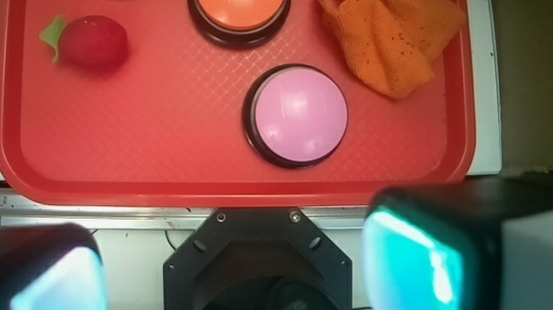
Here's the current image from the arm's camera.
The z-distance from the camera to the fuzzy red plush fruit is 0.24 m.
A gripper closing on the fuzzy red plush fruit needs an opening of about 0.04 m.
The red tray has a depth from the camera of 0.28 m.
